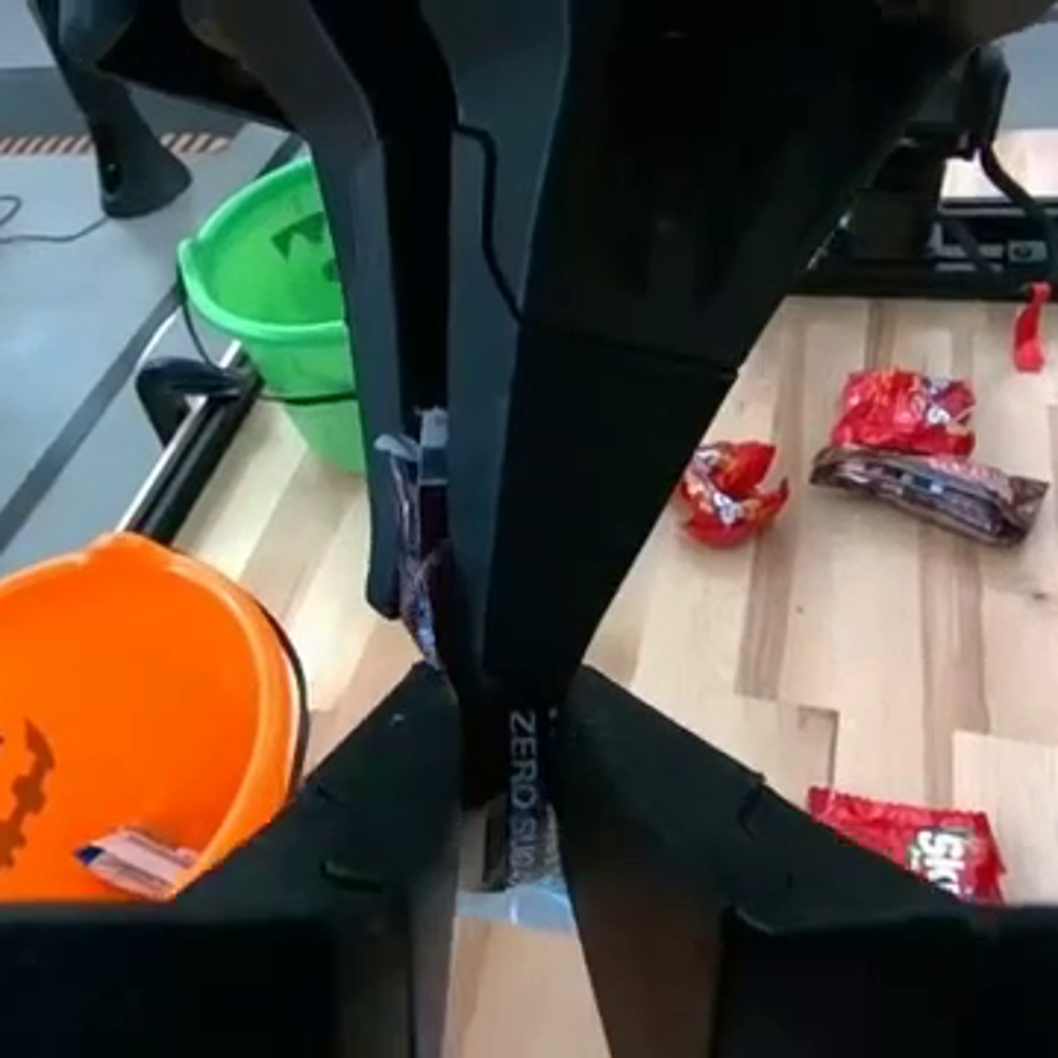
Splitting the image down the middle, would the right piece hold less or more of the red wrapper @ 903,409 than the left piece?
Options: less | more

more

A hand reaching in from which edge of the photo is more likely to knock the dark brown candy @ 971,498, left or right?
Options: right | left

right

